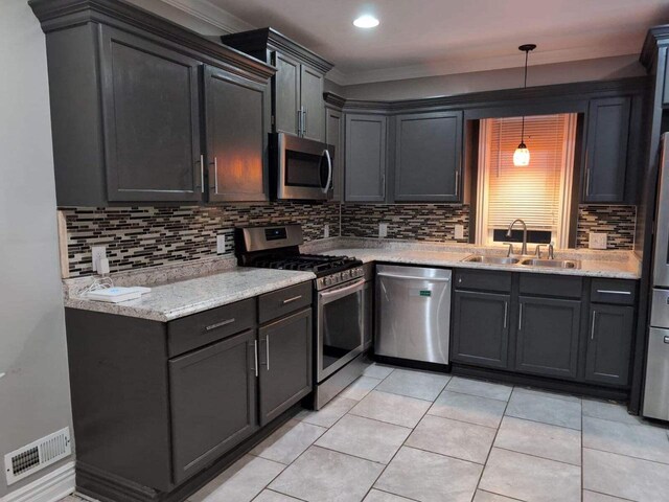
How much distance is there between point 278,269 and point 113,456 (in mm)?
1371

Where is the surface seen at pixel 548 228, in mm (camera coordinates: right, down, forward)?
(1742, -183, 3836)

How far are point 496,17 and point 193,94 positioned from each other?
1.97m

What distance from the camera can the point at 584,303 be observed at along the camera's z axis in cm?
317

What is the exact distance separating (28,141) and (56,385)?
1.10m

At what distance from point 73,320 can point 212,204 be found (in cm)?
87

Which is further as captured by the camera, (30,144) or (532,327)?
(532,327)

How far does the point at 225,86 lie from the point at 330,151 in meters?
1.20

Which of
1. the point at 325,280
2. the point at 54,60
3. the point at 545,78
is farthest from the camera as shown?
the point at 545,78

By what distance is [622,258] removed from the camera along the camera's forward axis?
3.54 metres

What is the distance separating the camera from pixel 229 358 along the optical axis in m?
2.24

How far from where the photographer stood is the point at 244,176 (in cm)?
272

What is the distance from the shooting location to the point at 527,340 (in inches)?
132

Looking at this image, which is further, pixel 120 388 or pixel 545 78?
pixel 545 78

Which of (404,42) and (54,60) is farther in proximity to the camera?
(404,42)

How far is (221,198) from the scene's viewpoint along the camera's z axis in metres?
2.54

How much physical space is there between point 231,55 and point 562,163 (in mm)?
2690

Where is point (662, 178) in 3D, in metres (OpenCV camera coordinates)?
(1.88, -0.42, 2.71)

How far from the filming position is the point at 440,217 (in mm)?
4199

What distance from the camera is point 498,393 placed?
10.9 feet

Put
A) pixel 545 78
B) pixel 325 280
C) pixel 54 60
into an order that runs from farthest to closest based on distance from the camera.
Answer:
1. pixel 545 78
2. pixel 325 280
3. pixel 54 60

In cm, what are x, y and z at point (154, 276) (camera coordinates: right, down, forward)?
(-98, 14, 256)

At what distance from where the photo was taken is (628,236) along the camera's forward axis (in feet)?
11.6
